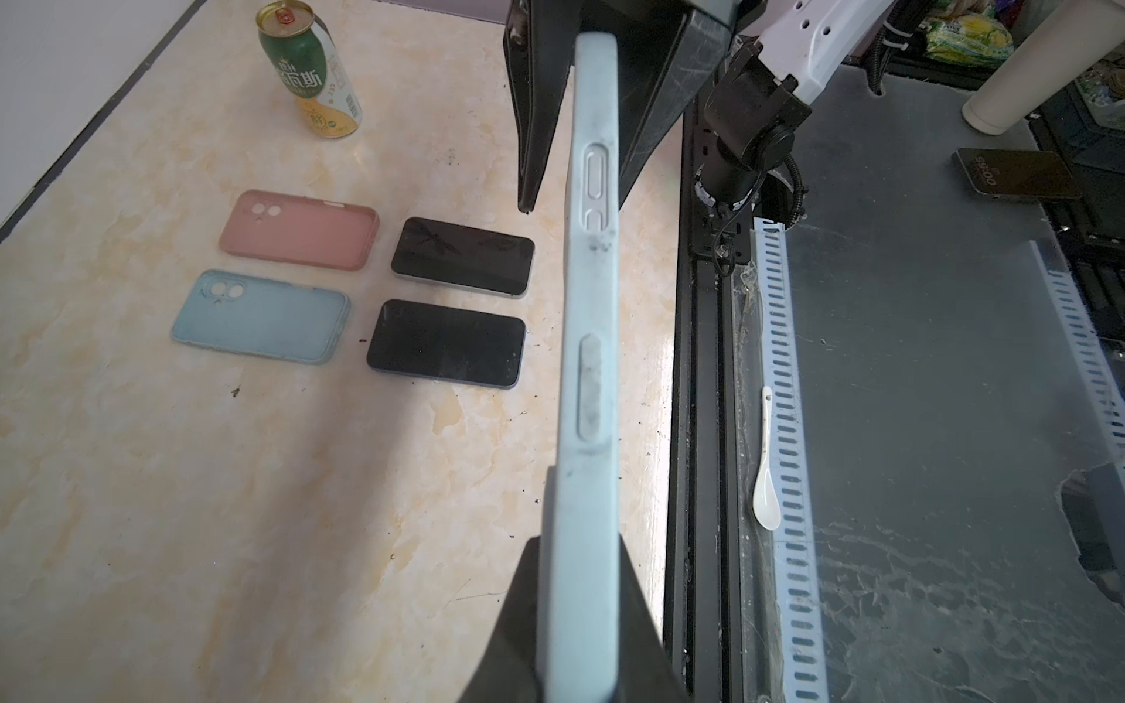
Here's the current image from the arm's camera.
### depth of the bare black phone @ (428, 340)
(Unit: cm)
39.0 centimeters, roughly.

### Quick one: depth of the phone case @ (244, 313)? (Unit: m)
Depth: 0.390 meters.

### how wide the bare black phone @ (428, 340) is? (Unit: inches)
That'd be about 2.7 inches.

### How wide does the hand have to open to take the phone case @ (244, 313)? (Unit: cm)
About 7.6 centimeters across.

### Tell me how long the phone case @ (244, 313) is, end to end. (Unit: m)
It's 0.155 meters long.

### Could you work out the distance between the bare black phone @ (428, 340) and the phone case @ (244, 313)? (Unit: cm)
It's about 18.4 centimeters.

